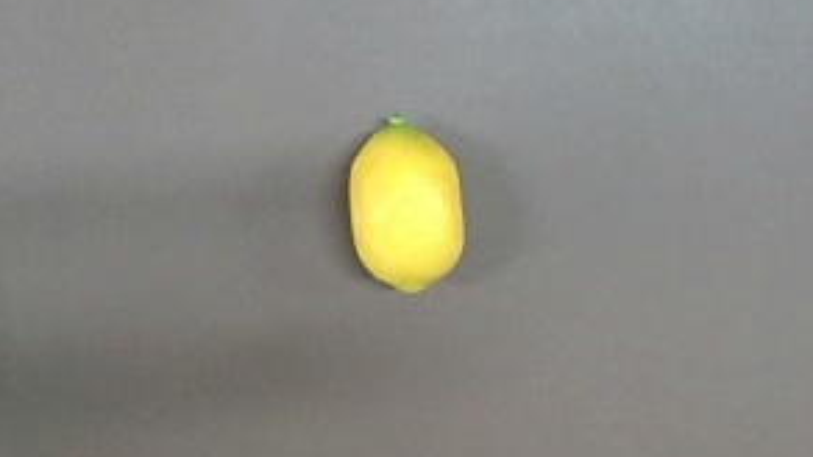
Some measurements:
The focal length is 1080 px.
- What length does the lemon have (millimetres)?
- 91 mm
- Does the lemon fit in 24 mm of space side to side? (Y/N)
- N
- The lemon is how far from the camera (millimetres)?
- 544 mm
